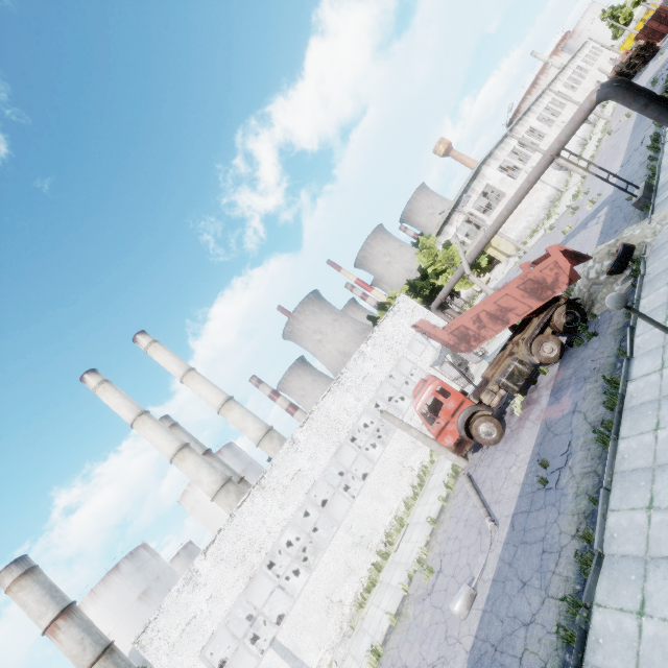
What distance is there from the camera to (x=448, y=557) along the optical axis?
1231 cm

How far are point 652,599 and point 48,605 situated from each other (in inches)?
3727

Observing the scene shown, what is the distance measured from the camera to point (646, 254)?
13195mm

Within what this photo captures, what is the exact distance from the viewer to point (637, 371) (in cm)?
955

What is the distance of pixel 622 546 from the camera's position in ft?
22.3

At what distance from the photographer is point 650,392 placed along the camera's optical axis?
8.67 meters

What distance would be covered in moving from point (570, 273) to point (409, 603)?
576 inches

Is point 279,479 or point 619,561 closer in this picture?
point 619,561

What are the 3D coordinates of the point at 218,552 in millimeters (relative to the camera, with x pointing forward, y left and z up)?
(17062, 5892, -11171)

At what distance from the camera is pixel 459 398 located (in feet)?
48.1

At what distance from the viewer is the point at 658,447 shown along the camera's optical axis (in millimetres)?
7504

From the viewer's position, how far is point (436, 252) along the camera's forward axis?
31578 mm

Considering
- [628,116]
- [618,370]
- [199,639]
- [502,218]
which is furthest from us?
[628,116]

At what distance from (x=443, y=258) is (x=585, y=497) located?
2451 cm

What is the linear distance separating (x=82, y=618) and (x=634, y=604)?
9333cm

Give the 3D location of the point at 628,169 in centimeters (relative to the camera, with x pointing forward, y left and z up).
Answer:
(2247, -1984, 1106)

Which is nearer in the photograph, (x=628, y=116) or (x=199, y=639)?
(x=199, y=639)

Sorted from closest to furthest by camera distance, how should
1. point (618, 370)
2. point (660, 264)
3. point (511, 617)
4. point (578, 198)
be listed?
point (511, 617) → point (618, 370) → point (660, 264) → point (578, 198)

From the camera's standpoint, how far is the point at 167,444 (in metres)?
36.4

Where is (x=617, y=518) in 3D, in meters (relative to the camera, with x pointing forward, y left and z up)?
(7.30, -6.19, -4.03)

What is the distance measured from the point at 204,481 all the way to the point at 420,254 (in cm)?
3184

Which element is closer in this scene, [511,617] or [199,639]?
[511,617]

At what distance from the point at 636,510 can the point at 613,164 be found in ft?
103
